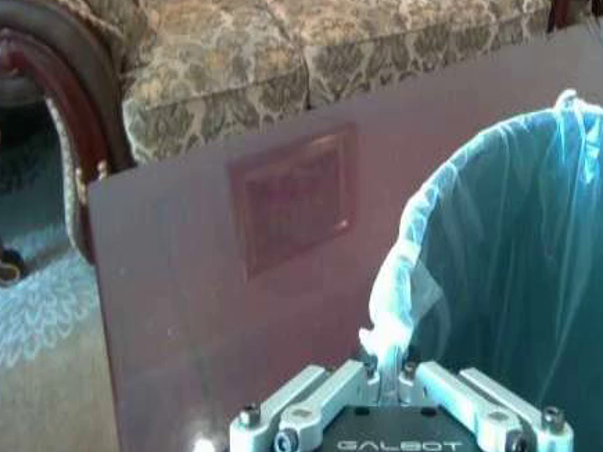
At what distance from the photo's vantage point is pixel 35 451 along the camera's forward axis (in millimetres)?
1155

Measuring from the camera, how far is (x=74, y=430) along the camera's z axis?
1176 mm

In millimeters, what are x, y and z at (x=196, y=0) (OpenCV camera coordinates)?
(-364, -597, 1631)

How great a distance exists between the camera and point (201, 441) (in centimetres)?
55.2

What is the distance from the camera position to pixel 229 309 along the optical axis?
67.9 cm

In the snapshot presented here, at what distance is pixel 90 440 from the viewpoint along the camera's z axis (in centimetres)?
115.9

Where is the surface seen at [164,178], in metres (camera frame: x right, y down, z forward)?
(-0.262, -0.071, 0.918)

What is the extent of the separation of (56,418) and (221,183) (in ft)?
2.24

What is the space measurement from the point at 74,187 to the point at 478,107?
1105 mm

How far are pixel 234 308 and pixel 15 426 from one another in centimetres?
82.7

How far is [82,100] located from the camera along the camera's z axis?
1242 mm

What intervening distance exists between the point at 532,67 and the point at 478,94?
222 millimetres

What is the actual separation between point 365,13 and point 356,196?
83.7 cm

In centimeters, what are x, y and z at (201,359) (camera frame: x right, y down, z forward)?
(-12.9, 13.3, 62.8)

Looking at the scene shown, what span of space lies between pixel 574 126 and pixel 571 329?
0.354 ft

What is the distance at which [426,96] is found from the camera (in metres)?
1.07

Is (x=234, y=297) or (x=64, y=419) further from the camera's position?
(x=64, y=419)

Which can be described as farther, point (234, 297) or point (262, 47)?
point (262, 47)

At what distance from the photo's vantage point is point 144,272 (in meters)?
0.75

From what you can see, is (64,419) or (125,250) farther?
(64,419)

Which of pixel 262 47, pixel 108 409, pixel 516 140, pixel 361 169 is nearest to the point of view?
pixel 516 140

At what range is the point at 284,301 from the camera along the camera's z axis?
680mm

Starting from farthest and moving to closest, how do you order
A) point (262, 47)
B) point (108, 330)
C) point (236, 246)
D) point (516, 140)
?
point (262, 47) > point (236, 246) > point (108, 330) > point (516, 140)
